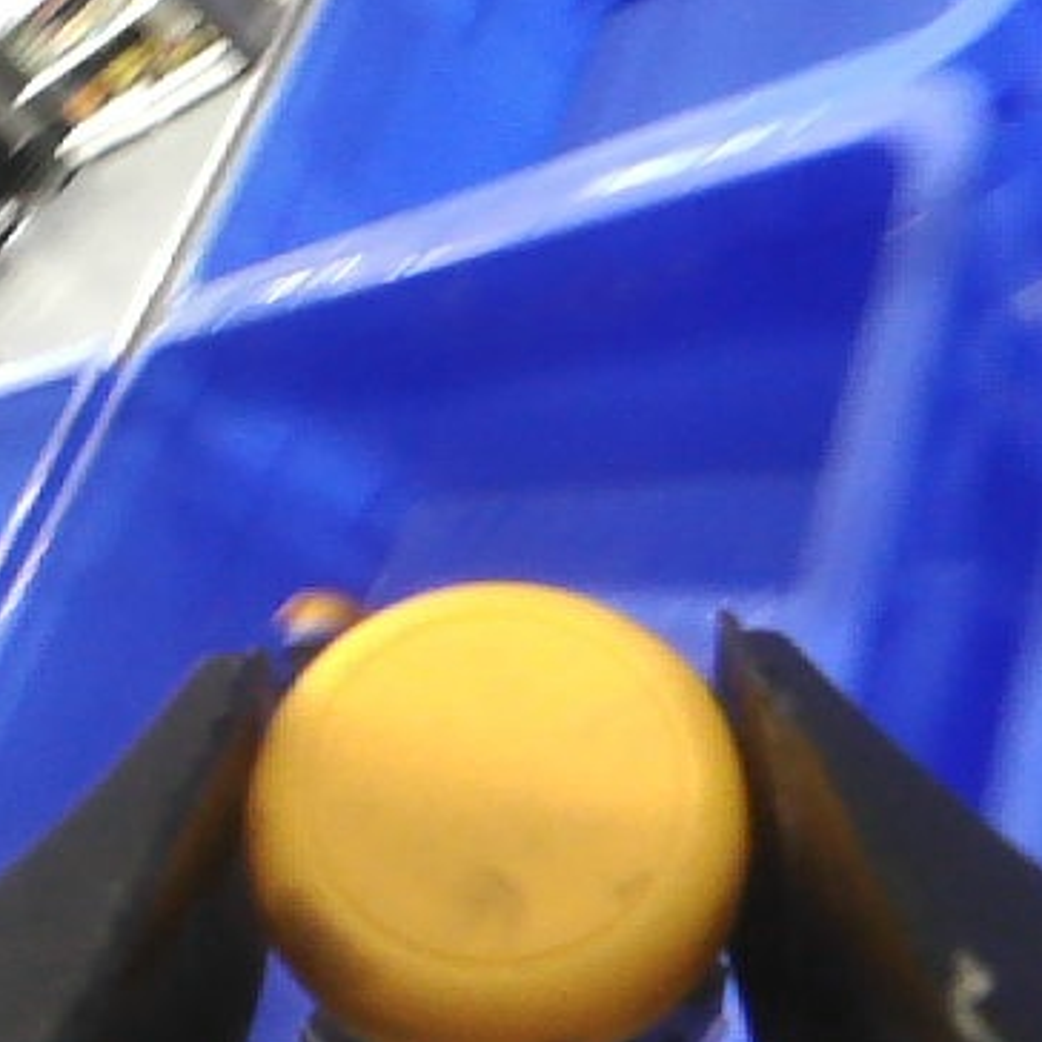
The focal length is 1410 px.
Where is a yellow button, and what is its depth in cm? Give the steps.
Location: (496, 817)
Edge pixels: (250, 830), (745, 830)
Span in pixels = 745 − 250 = 495 px
Physical span ≈ 3.5 cm
Depth = focal length × physical span / span in pixels = 1410 × 3.5 / 495 = 10.0 cm
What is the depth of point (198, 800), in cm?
8.9
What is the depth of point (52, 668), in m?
0.584
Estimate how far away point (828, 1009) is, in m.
0.086
